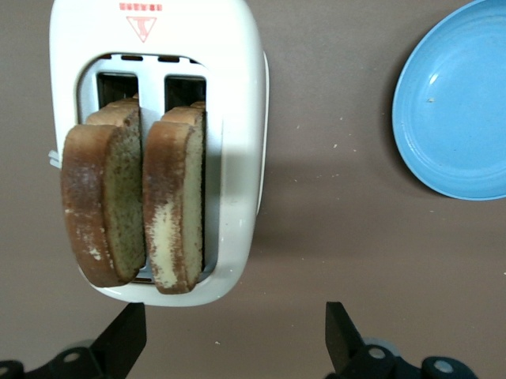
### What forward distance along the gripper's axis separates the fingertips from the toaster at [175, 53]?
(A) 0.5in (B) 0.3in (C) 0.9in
C

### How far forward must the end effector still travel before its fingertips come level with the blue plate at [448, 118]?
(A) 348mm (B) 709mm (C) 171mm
C

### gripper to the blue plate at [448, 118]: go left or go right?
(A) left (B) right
B

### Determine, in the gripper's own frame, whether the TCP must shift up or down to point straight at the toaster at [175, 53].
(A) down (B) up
B

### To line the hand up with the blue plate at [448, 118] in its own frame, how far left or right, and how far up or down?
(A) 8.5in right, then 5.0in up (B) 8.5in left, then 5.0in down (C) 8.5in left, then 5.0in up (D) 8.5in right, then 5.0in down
A

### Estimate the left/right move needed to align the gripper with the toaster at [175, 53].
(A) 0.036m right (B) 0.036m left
B

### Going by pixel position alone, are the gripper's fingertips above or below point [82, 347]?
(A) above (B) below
A

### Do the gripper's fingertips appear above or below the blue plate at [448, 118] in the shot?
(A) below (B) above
A

